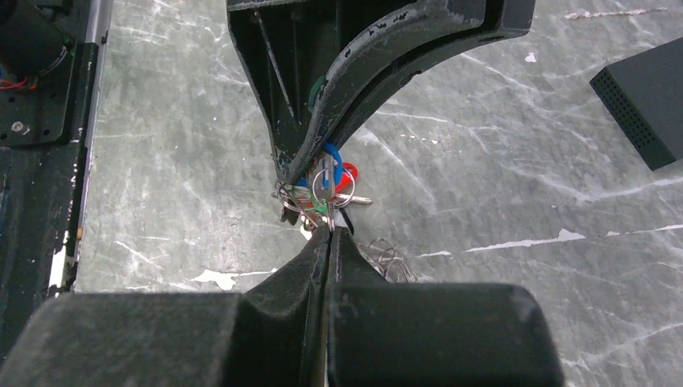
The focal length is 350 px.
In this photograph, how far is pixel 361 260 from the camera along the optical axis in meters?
0.104

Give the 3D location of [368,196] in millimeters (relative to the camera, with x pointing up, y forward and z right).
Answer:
(-4, 307, 18)

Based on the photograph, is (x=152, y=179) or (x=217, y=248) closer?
(x=217, y=248)

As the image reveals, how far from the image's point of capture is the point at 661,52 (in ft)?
1.021

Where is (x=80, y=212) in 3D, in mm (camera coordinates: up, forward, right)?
(-18, 312, -241)

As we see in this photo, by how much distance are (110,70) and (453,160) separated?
0.356 metres

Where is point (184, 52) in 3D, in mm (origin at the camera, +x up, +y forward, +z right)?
(144, 360, -170)

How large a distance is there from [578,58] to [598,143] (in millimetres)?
93

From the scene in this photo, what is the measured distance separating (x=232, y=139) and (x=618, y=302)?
0.355 meters

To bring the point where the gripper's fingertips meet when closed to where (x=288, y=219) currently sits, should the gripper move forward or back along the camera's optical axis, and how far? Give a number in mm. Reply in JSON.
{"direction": "forward", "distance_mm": 147}

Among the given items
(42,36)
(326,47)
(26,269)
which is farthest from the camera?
(42,36)

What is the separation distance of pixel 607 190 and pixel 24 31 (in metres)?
0.537

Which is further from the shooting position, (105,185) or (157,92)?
(157,92)

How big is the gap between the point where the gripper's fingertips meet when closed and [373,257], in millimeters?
149

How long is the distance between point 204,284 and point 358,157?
0.170 m

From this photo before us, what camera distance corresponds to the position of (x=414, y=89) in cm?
33.8

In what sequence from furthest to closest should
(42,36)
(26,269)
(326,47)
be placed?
(42,36), (26,269), (326,47)

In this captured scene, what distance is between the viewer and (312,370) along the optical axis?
67 mm

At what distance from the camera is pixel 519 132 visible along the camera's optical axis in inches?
12.62

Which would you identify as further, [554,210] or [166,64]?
[166,64]

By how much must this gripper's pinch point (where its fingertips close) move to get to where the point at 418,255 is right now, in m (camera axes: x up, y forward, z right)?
(-0.034, 0.141, 0.064)

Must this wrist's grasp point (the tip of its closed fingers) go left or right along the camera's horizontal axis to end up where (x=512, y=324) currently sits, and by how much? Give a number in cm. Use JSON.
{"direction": "right", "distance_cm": 2.1}

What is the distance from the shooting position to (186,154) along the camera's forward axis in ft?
1.068

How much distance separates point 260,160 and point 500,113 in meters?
0.228

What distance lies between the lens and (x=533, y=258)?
286 millimetres

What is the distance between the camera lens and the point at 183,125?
33.5 cm

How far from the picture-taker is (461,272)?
285mm
